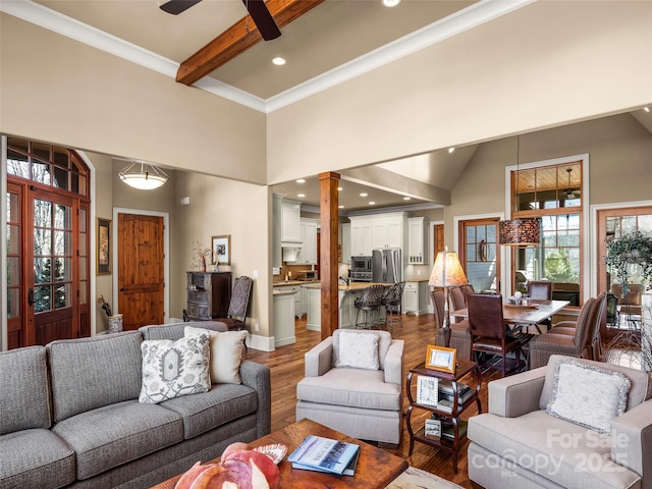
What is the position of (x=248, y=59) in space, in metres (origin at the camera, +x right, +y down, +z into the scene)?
(-0.85, -2.01, 3.91)

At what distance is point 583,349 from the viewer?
374 cm

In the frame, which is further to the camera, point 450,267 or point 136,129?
point 136,129

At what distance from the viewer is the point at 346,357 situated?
3055 mm

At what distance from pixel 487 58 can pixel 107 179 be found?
5925 millimetres

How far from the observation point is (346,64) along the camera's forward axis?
407 cm

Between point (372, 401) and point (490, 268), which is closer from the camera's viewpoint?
point (372, 401)

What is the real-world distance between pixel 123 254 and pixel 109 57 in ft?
12.9

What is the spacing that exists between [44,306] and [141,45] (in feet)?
10.8

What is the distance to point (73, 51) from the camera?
3.36 m

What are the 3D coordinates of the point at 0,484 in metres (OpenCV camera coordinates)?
(-1.40, 1.03, 1.55)

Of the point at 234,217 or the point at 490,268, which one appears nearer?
the point at 234,217

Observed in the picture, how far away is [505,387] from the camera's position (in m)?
2.16

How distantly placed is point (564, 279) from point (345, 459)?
627 cm

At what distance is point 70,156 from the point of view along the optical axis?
16.6 ft

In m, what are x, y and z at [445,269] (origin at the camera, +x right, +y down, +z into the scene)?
(0.95, 0.20, 2.86)

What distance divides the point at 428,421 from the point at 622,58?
2891mm

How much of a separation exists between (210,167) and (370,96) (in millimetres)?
2105

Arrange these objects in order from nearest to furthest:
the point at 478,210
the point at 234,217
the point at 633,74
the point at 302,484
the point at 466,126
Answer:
the point at 302,484
the point at 633,74
the point at 466,126
the point at 234,217
the point at 478,210

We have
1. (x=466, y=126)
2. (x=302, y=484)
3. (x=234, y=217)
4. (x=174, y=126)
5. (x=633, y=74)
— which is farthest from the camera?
(x=234, y=217)

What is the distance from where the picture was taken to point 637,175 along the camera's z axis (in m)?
5.62

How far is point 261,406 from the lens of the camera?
2.59 metres

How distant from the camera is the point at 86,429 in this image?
195cm
